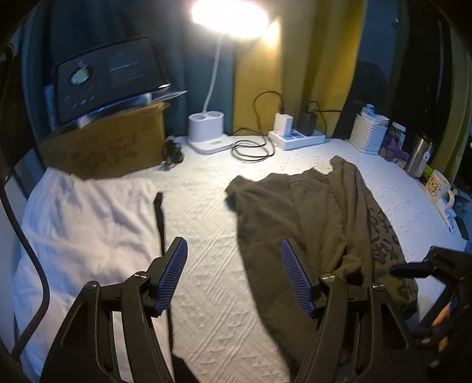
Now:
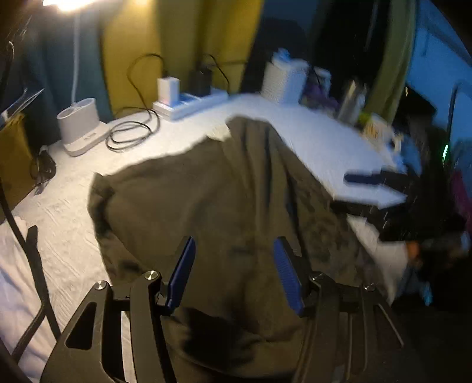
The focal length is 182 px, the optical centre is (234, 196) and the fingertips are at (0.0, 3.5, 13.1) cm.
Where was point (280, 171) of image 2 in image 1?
[362, 202]
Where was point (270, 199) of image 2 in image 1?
[356, 218]
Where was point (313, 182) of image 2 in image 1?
[381, 214]
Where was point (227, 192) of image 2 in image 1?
[328, 209]
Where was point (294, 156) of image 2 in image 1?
[371, 194]
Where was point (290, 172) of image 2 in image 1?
[368, 204]
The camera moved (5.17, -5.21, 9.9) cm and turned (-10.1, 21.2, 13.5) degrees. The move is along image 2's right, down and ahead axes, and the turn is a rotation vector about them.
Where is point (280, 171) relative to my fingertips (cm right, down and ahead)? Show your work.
Match in image 1: (362, 202)
Lens distortion: too large to triangulate
Depth by eye ≈ 22.8 cm
Right of the camera = (x − centre x) × depth ÷ focal length = (280 − 234) × 22.8 ÷ 182 = 5.8 cm
Down from the camera = (y − centre y) × depth ÷ focal length = (171 − 196) × 22.8 ÷ 182 = -3.1 cm
Offset = (right, down, depth) − fingertips = (5.8, -3.1, 22.8) − (0.0, 3.5, 13.1) = (5.8, -6.6, 9.7) cm
Between the fingers? no
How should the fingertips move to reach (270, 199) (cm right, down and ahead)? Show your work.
Match in image 1: (356, 218)
Lens distortion: large, but it mostly cancels out here
With the camera's turn undone = (356, 218) rotated by (10.1, -21.2, -13.5) degrees = (274, 167)
Disparity in y = 167 − 199 = -32 px
Pixels from centre = 167 − 196 = -29 px
Depth = (focal length × move down − pixels from centre × move ahead) ÷ disparity = (182 × (-5.21) − (-29) × 9.9) ÷ (-32) = (-948.22 − (-287.1)) ÷ (-32) = -661.12 ÷ (-32) = 20.7 cm
Right of the camera = (x − centre x) × depth ÷ focal length = (270 − 234) × 20.7 ÷ 182 = 4.1 cm
Down from the camera = (y − centre y) × depth ÷ focal length = (199 − 196) × 20.7 ÷ 182 = 0.3 cm
Offset = (right, down, depth) − fingertips = (4.1, 0.3, 20.7) − (0.0, 3.5, 13.1) = (4.1, -3.2, 7.6) cm
Between the fingers? no
